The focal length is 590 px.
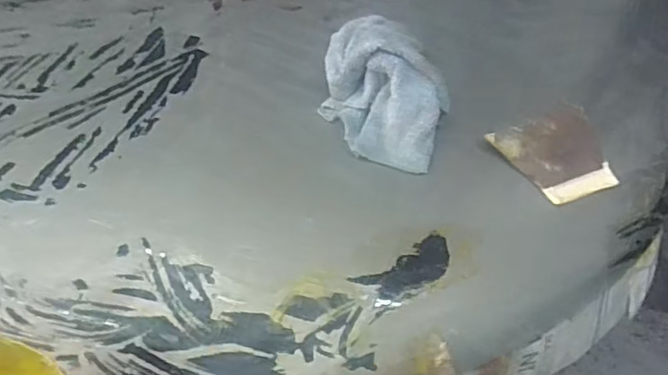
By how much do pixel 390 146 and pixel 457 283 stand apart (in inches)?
6.25

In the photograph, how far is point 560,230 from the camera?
0.603 m

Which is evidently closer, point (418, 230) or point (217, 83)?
point (418, 230)

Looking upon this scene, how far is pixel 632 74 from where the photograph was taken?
777 mm

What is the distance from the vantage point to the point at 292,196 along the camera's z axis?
601 mm

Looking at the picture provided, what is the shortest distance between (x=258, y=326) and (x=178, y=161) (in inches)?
8.08

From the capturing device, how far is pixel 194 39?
74.6 cm

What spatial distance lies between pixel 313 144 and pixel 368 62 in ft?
0.344

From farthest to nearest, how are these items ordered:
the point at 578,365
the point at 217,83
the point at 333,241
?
the point at 578,365
the point at 217,83
the point at 333,241

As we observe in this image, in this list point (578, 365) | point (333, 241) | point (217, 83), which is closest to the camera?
point (333, 241)

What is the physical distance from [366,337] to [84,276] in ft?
0.845

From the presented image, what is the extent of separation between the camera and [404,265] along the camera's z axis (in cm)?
55.1

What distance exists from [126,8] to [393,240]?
1.664 feet

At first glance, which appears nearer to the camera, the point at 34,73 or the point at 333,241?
the point at 333,241

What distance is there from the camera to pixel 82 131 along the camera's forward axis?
626 millimetres

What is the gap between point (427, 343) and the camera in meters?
0.488

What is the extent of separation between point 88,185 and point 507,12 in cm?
62.8

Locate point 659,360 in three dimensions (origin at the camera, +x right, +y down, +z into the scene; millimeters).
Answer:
(843, 448, 1524)

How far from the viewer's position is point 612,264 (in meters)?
0.599

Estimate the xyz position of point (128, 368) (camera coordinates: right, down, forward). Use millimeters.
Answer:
(-176, 155, 504)

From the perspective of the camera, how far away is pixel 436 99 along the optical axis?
2.027 ft

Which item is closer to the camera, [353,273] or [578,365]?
[353,273]

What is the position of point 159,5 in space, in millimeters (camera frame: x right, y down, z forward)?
(-238, -250, 807)
